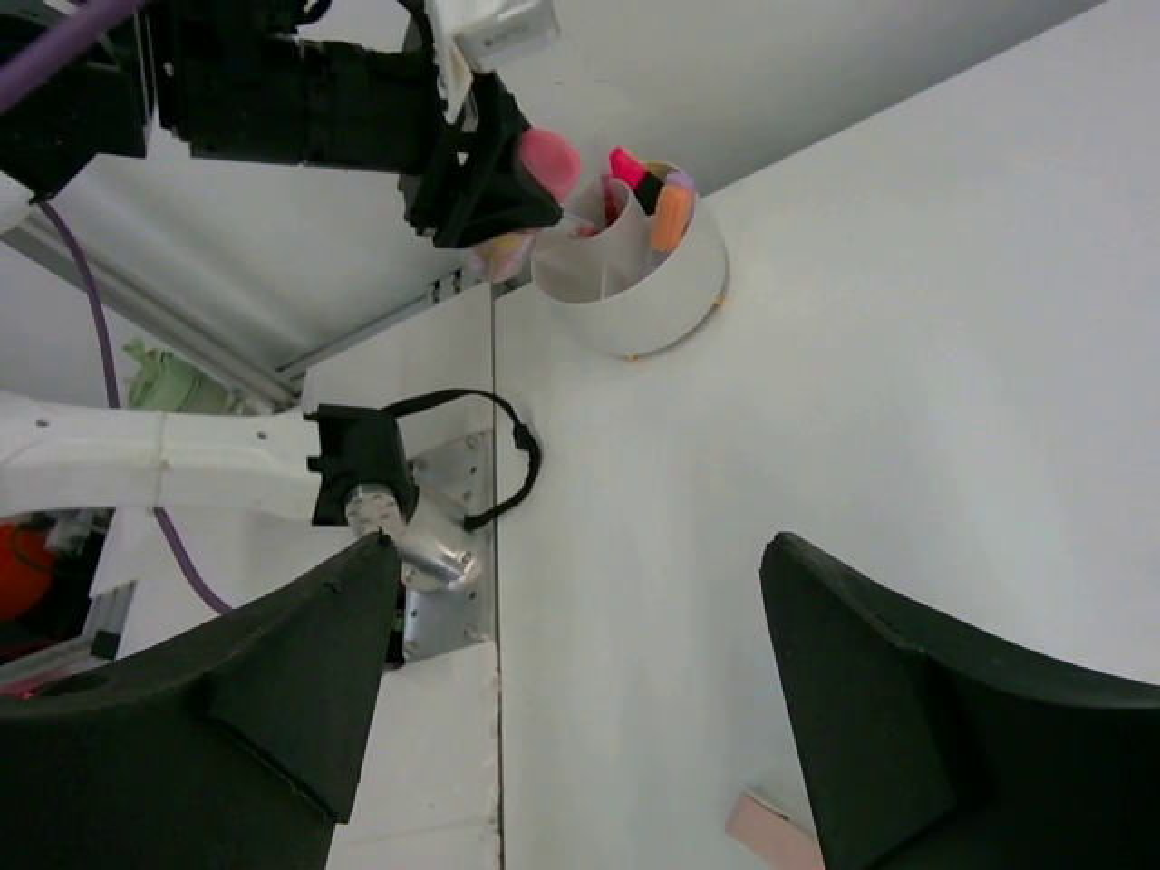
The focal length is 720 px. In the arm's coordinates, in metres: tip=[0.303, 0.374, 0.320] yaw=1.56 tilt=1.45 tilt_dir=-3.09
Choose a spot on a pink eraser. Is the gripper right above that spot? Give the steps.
Pink eraser: pixel (546, 153)
Where the gripper would land: (865, 768)
Gap right in the image ≈ -0.075 m
Gap up in the image ≈ 0.307 m
Image right, in the arm's axes = (cos(yaw), sin(yaw)) = (cos(1.56), sin(1.56)) = (0.011, 1.000)
Image up, in the arm's axes = (-sin(yaw), cos(yaw)) = (-1.000, 0.011)
Move = gap right × image right + gap up × image up = -0.075 × (0.011, 1.000) + 0.307 × (-1.000, 0.011) = (-0.308, -0.072) m
Goal = tip + move = (0.303, 0.374) + (-0.308, -0.072) = (-0.005, 0.302) m
Length of the move = √((-0.308)² + (-0.072)²) = 0.316 m
Lined up (within 0.02 m)? 0.316 ≥ 0.02, so no
